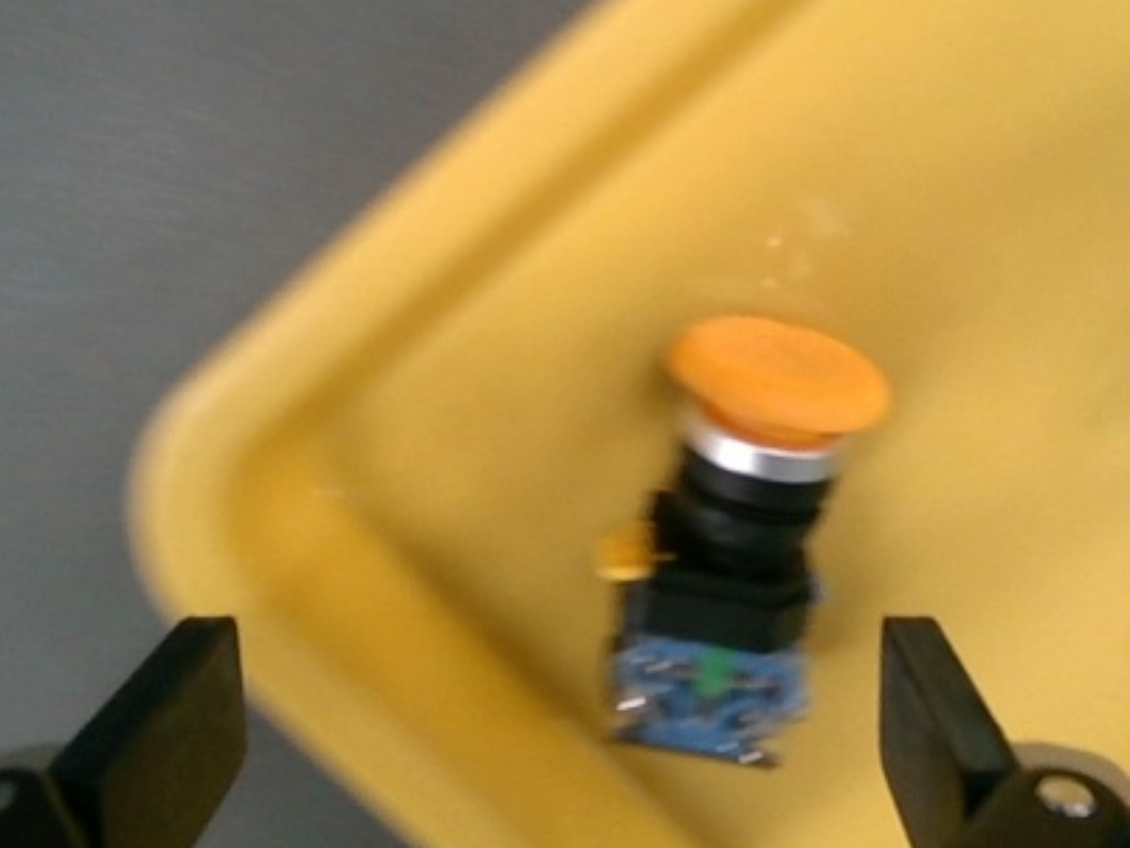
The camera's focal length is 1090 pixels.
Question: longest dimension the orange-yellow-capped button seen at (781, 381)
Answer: It comes to about 0.040 m.

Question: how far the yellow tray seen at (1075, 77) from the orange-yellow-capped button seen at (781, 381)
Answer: Roughly 0.080 m.

